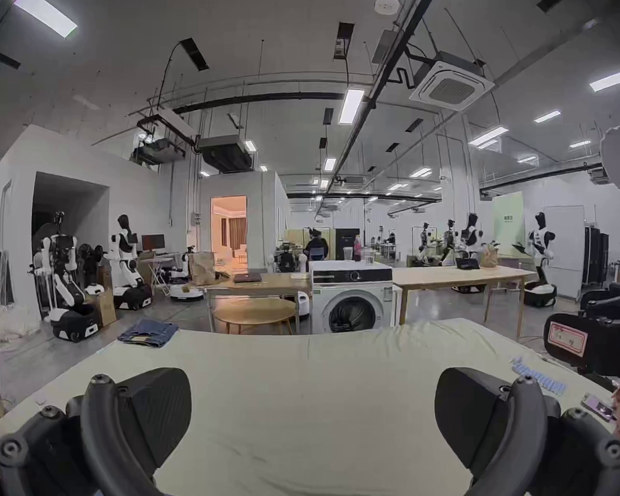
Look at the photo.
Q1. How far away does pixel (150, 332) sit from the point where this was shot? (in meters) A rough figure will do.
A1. 0.87

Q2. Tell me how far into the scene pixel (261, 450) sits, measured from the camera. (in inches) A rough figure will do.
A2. 14

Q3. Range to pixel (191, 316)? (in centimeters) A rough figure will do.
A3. 283

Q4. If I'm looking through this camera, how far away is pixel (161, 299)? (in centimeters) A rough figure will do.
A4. 348

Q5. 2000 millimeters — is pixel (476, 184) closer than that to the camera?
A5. No

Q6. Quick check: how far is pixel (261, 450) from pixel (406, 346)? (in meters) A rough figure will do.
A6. 0.75

